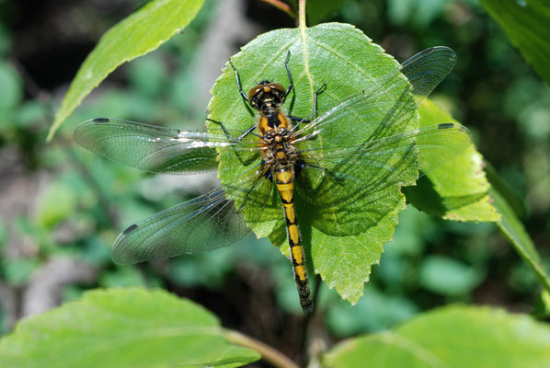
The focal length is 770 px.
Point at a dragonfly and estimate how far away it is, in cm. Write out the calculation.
Location: (279, 162)
Endpoints: (116, 239), (466, 129)
Size in the image = sqrt((466 - 116)^2 + (239 - 129)^2) = 367 px
Physical size ≈ 5.9 cm
Depth = focal length * physical size / size in the image = 770 * 5.9 / 367 = 12.4 cm
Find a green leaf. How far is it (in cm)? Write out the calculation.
Location: (322, 211)
Endpoints: (294, 28), (355, 302)
Size in the image = sqrt((355 - 294)^2 + (302 - 28)^2) = 281 px
Physical size ≈ 4.1 cm
Depth = focal length * physical size / size in the image = 770 * 4.1 / 281 = 11.2 cm
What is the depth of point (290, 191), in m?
0.123
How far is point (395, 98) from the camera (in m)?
0.113
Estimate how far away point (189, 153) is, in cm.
12.8
